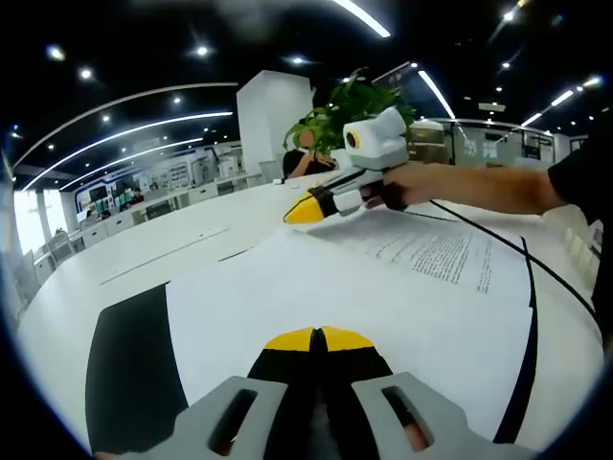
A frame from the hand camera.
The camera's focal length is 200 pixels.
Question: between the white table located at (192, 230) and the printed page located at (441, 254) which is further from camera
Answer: white table

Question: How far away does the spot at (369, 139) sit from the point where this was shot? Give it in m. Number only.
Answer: 0.221

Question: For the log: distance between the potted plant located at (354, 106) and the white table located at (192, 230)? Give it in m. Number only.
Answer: 0.506

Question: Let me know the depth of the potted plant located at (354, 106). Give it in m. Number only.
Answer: 0.452

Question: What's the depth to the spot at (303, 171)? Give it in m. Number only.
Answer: 1.371

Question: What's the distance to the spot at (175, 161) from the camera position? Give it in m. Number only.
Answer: 4.311

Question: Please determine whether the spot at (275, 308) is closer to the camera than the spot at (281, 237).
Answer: Yes.

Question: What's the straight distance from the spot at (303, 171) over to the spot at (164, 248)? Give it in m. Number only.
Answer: 1.173

